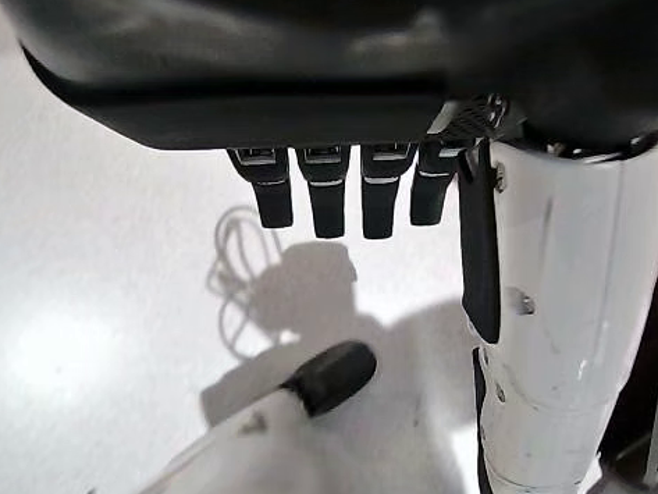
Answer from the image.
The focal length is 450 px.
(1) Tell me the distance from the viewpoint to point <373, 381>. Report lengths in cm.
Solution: Roughly 56.0 cm from the viewpoint.
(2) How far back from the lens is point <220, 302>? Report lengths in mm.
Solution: It's roughly 575 mm from the lens.
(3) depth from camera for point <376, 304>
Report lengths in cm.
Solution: 57.9 cm, roughly.
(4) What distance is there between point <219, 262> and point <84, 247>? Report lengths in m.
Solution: roughly 0.168 m
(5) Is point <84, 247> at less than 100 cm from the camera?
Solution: yes
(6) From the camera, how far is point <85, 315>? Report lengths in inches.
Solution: Approximately 22.5 in.
